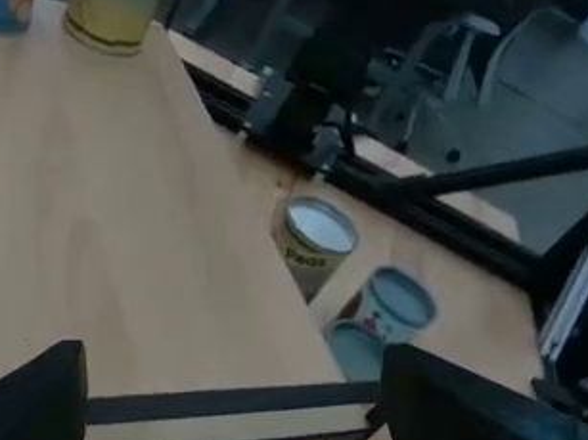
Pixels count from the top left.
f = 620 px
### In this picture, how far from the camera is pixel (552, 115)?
160.7 inches

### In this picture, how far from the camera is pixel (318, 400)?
10.5 inches

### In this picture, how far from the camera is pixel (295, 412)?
10.2 inches

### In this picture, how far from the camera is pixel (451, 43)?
133.6 inches

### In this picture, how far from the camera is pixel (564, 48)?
211.1 inches

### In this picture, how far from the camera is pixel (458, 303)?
29.3 inches

